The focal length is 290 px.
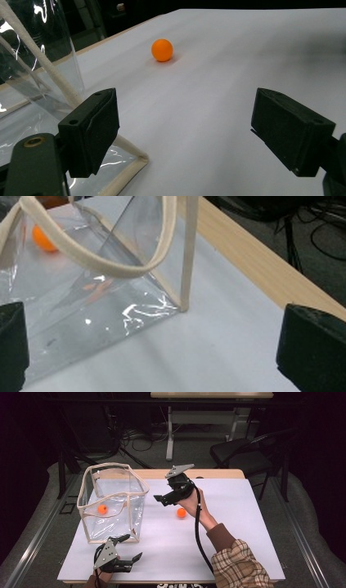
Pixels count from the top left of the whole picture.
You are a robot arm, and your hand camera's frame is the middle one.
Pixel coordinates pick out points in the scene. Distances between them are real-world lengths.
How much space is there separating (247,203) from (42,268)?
1.500 m

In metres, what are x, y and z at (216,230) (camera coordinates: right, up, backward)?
(0.070, 0.106, -0.505)

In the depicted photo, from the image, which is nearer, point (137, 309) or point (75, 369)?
point (75, 369)

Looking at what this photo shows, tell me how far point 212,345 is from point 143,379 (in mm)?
88

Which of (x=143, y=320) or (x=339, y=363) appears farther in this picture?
(x=143, y=320)

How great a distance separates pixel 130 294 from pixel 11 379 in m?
0.291

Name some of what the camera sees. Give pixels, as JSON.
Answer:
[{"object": "ball", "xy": [40, 239]}]

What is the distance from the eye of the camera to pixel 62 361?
290mm

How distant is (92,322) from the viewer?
326 mm

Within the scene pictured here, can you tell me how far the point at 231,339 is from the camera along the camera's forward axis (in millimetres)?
342

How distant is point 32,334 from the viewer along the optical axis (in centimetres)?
30.3

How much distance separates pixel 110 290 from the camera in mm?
361

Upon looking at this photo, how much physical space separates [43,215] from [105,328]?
0.636 feet

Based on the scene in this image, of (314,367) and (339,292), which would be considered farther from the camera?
(339,292)

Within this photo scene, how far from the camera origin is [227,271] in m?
0.413

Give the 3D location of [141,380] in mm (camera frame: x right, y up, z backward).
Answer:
(-32, -88, -293)

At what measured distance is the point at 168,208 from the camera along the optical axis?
0.620 feet

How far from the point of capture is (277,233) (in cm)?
158.2
